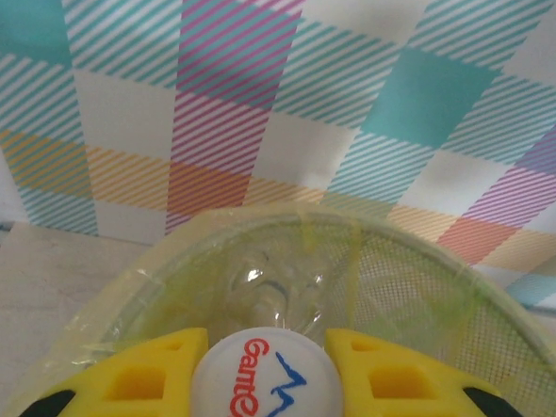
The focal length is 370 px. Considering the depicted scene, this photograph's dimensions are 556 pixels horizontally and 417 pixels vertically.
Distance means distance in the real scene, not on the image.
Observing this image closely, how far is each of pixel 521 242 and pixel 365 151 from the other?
11.20 inches

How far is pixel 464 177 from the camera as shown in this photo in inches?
16.07

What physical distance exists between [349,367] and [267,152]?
12.67 inches

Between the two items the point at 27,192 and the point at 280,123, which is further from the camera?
the point at 27,192

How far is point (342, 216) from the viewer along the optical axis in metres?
0.24

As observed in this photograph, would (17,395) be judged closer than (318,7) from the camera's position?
No

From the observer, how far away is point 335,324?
30.9 cm

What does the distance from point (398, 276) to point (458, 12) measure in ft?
0.66

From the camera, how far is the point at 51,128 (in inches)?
13.99

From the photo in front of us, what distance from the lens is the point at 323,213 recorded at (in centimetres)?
23.7

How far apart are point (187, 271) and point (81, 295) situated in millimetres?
323

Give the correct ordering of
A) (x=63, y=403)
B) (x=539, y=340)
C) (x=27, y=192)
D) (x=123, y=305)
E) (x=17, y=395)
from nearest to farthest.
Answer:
(x=63, y=403) < (x=123, y=305) < (x=539, y=340) < (x=17, y=395) < (x=27, y=192)

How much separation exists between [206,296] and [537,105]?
1.103ft

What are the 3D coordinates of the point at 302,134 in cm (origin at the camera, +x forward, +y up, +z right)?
(36.4, 7.3, 2.3)

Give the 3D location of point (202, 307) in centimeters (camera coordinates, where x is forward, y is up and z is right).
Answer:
(20.9, -5.6, -4.3)

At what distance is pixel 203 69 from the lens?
0.31 meters

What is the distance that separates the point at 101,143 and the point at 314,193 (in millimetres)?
235

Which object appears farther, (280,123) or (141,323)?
(280,123)

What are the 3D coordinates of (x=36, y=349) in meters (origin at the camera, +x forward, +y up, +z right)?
(0.387, -0.153, -0.262)

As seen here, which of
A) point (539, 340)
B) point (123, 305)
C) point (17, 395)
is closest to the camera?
point (123, 305)

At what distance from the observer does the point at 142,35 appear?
287 millimetres

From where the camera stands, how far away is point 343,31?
28.7 cm

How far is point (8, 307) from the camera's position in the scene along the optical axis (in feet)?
1.33
